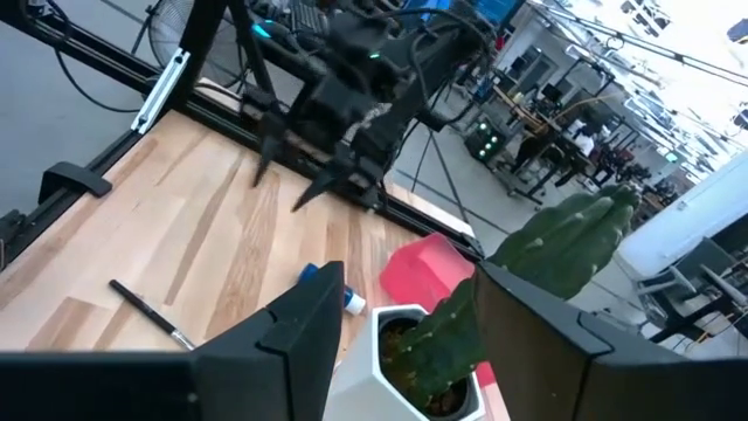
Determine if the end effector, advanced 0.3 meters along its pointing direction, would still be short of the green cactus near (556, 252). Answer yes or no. No.
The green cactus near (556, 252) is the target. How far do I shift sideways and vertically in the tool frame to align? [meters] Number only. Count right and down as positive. 0.126, 0.072
